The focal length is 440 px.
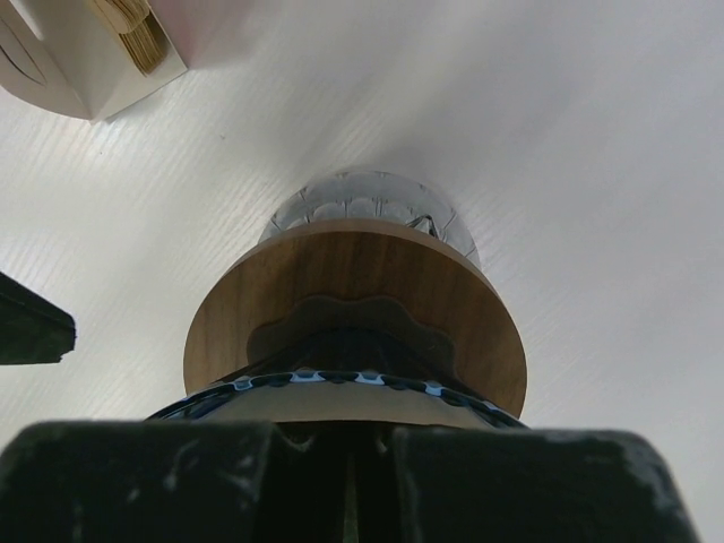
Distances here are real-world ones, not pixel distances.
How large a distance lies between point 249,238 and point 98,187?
80 mm

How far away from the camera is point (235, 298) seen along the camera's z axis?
11.6cm

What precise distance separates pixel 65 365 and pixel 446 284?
25.4 centimetres

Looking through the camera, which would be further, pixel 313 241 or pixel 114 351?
pixel 114 351

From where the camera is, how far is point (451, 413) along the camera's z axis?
0.074m

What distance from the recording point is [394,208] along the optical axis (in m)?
0.186

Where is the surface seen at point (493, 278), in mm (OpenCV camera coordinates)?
(68, 2, 227)

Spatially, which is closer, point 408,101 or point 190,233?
point 408,101

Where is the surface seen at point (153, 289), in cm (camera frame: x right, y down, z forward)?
(-11.4, 0.8, 24.1)

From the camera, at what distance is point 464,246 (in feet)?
0.669

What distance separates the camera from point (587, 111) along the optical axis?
7.75 inches

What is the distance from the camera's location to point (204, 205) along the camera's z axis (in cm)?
22.3

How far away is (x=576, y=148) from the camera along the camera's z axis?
203 mm

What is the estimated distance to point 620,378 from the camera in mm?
243

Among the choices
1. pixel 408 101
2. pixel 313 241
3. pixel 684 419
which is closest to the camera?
pixel 313 241

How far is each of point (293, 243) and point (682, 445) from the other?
0.898ft

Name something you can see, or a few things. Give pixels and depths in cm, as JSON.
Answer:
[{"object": "coffee filter", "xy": [137, 25], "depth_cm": 15.9}]

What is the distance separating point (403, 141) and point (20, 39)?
168 mm
